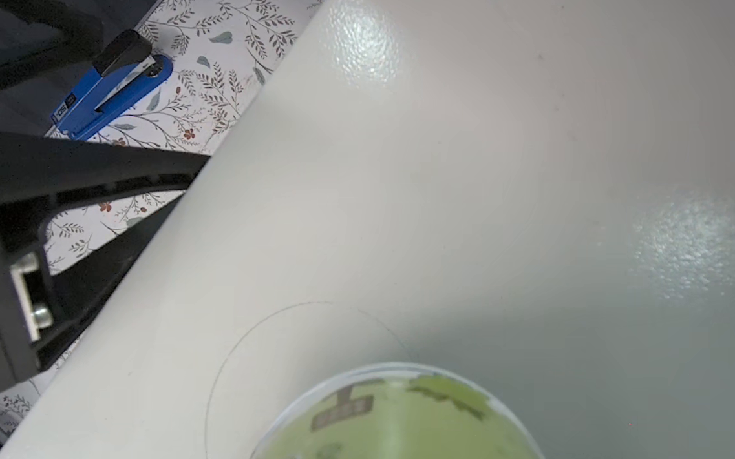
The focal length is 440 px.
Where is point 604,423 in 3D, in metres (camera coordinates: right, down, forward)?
(0.062, 0.048, 0.107)

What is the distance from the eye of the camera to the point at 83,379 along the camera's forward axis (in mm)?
130

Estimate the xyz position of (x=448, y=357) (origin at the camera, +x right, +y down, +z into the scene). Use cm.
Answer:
(2.3, 3.3, 11.8)

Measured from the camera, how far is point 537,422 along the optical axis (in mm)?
110

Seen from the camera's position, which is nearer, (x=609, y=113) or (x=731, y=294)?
(x=731, y=294)

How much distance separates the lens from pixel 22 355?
0.121 m

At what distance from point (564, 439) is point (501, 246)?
5.1 centimetres

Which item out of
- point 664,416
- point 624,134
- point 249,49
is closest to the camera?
point 664,416

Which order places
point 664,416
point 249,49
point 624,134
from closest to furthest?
point 664,416 < point 624,134 < point 249,49

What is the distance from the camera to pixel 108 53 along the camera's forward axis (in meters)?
0.548

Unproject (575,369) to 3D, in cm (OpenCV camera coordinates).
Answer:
(5.6, 3.6, 11.2)

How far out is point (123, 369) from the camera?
129 mm

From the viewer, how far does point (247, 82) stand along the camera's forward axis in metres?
0.579

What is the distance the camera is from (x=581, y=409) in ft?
0.358

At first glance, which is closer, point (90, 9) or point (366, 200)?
point (366, 200)

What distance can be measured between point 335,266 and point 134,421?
0.069 meters

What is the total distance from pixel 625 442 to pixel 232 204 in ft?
0.419

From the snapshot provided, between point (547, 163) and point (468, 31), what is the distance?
0.051 metres

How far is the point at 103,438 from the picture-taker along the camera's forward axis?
125 mm

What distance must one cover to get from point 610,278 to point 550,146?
1.62 inches

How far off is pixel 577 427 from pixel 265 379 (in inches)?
3.36

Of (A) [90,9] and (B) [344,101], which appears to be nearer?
(B) [344,101]

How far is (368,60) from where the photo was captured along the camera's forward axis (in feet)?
0.488
